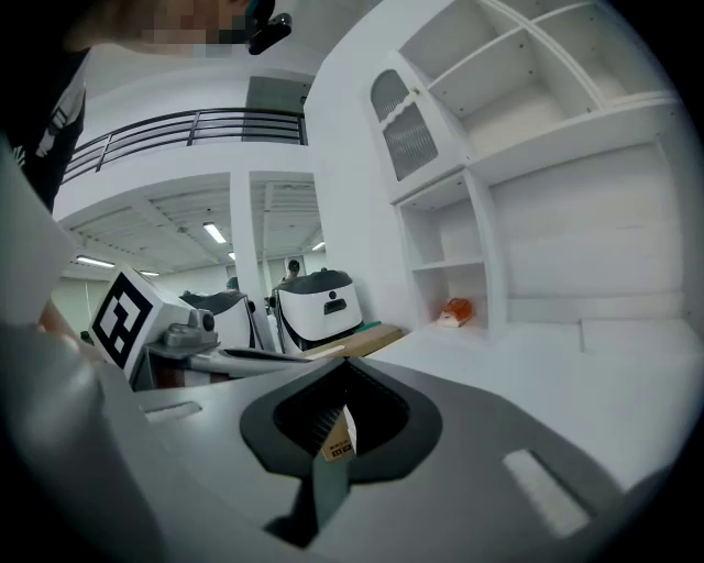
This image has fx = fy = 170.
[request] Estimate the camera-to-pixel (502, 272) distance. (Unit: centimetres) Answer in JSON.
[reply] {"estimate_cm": 40.7}
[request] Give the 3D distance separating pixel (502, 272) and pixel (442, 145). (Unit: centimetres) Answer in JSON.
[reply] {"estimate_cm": 41.2}
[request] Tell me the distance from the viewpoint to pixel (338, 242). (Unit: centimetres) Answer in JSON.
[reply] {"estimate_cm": 153.0}
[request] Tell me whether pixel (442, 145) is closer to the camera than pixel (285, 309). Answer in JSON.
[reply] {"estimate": true}
